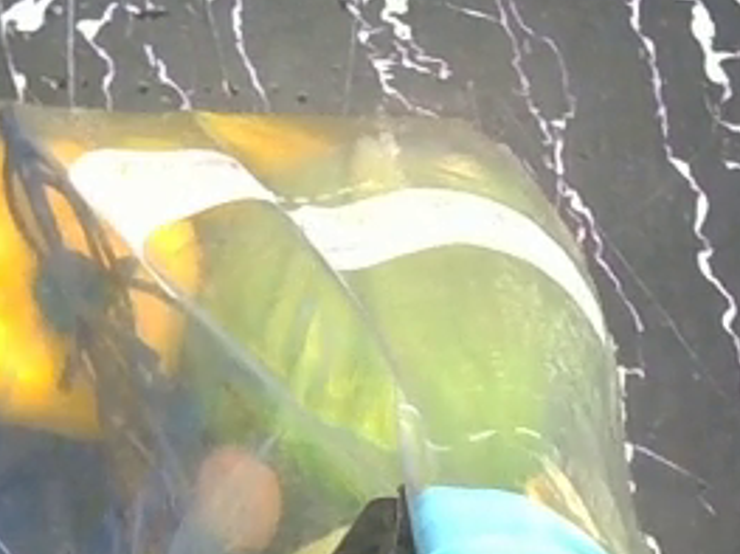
the point at column 718, row 417 distance from viewpoint:
43.6 centimeters.
distance between the point at column 718, row 417 and the point at column 156, row 68:
23.0 centimeters.
range the point at column 654, row 127 to the point at column 550, row 23:
5.3 centimeters.
the point at column 735, row 172 range from camera:
44.2 centimeters.
depth of the point at column 642, row 99:
43.3 centimeters.
the point at column 673, row 482 depth:
43.0 centimeters.
the point at column 642, row 99 to the point at column 735, row 172 dist:
4.5 centimeters.
